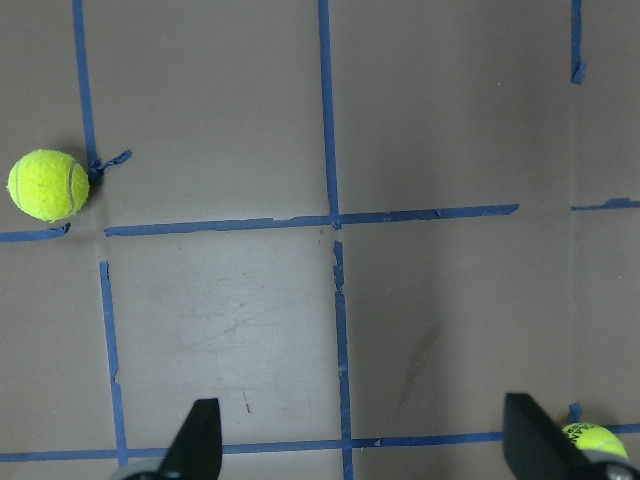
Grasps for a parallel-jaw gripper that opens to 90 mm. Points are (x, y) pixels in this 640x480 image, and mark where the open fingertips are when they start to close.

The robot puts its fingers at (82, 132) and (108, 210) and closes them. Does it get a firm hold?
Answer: No

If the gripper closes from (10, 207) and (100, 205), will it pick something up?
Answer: Yes

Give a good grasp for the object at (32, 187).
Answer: [[52, 139], [55, 229]]

